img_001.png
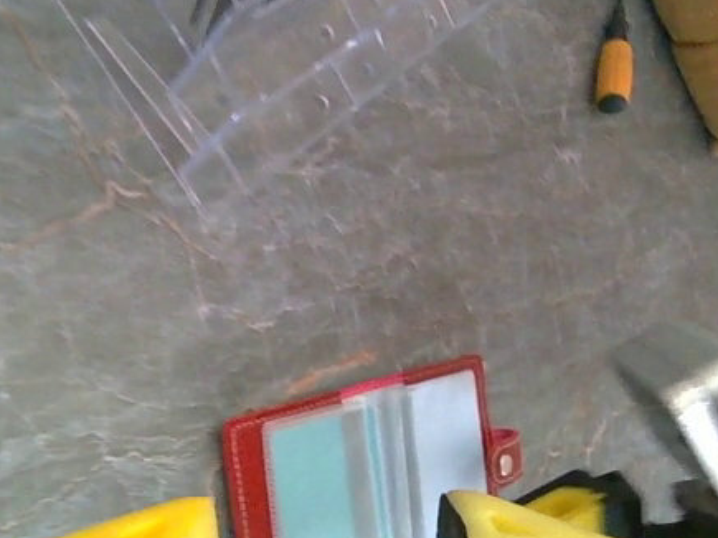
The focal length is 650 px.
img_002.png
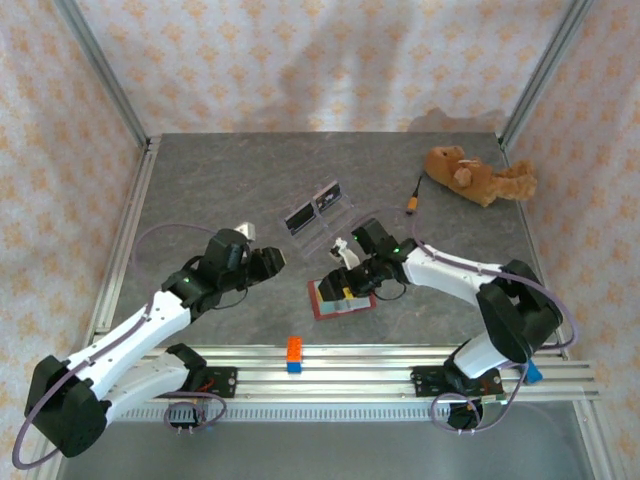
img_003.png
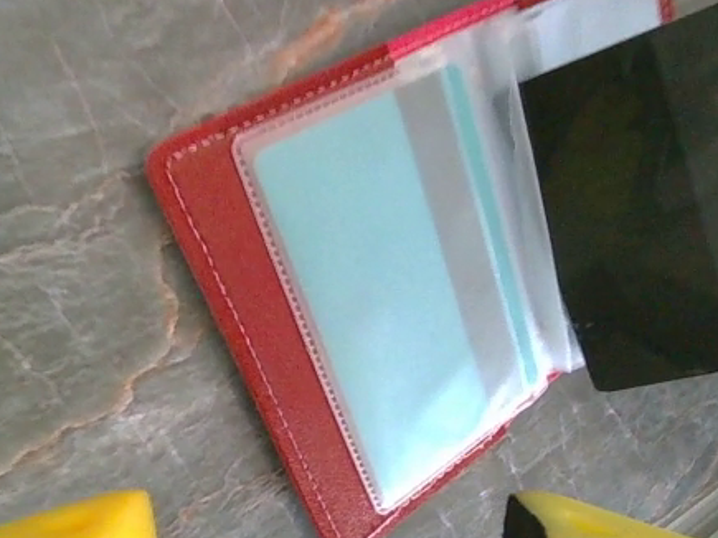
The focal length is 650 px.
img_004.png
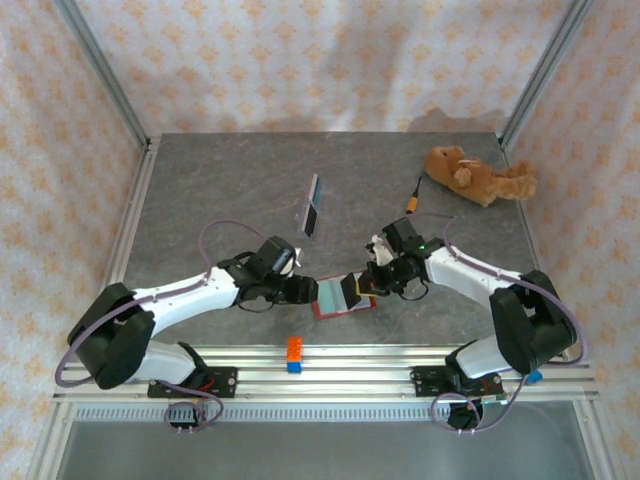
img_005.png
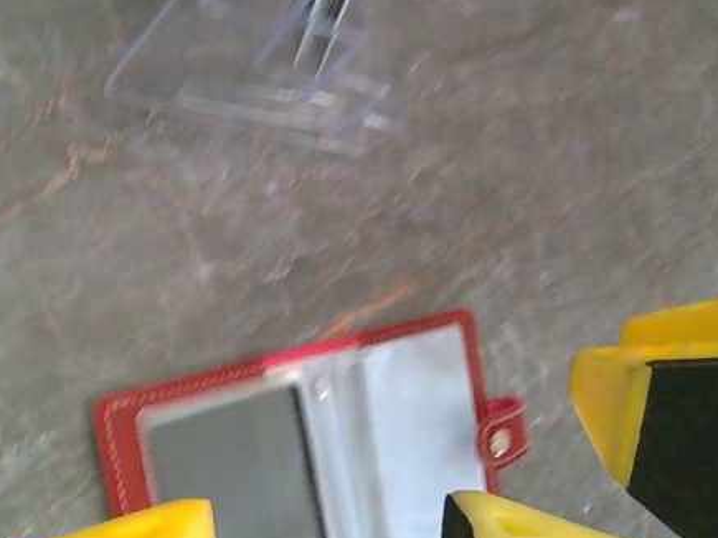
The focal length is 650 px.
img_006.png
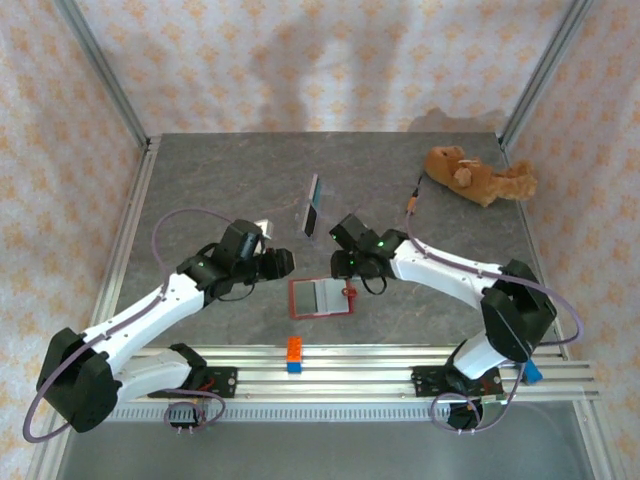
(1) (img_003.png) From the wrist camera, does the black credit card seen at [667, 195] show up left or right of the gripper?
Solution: Relative to my fingers, the black credit card seen at [667, 195] is on my right.
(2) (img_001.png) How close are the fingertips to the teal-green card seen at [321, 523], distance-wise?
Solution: The straight-line distance between the gripper tips and the teal-green card seen at [321, 523] is 6.9 inches.
